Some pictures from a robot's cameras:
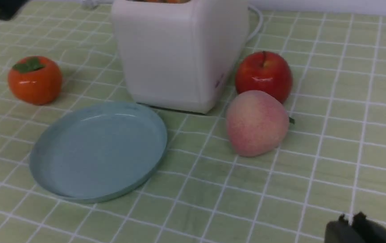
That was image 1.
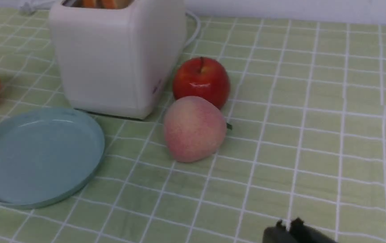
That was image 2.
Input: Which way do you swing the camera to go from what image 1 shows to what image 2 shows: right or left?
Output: right
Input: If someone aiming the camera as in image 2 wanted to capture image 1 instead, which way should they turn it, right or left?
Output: left
